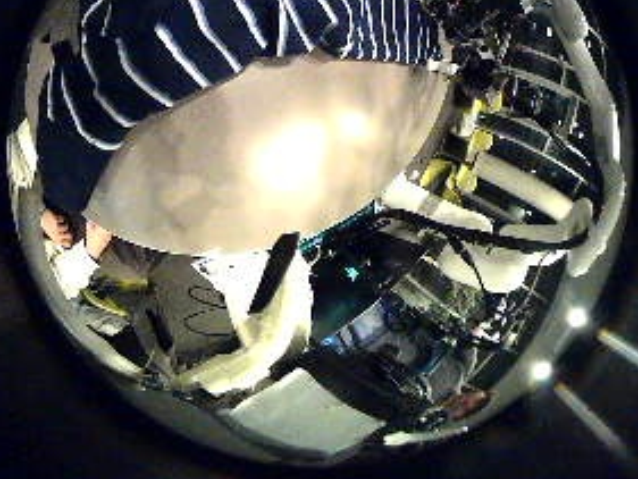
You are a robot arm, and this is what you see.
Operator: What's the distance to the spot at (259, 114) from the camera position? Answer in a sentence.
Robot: The z-distance from the camera to the spot at (259, 114) is 0.133 m.
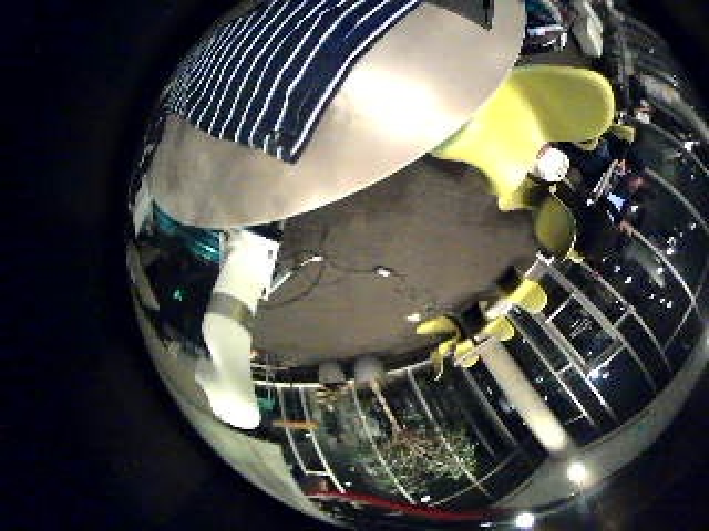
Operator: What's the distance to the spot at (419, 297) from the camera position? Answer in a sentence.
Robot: The z-distance from the camera to the spot at (419, 297) is 1.842 m.
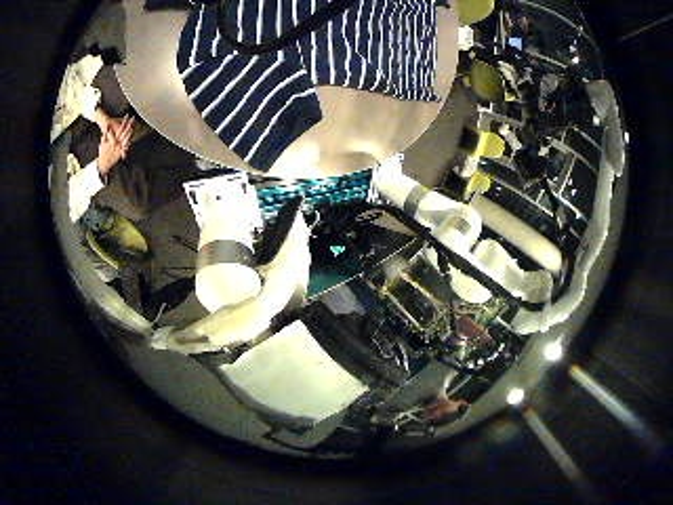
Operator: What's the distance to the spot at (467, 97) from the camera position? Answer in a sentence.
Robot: The z-distance from the camera to the spot at (467, 97) is 2.050 m.
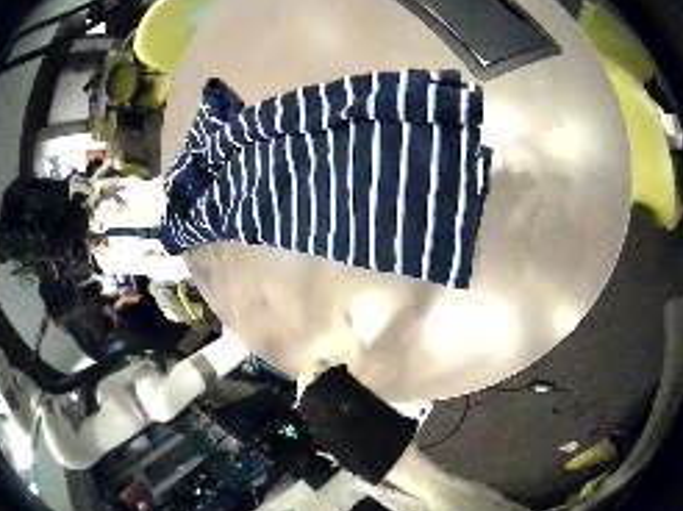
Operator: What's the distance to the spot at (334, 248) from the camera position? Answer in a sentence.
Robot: The z-distance from the camera to the spot at (334, 248) is 0.249 m.
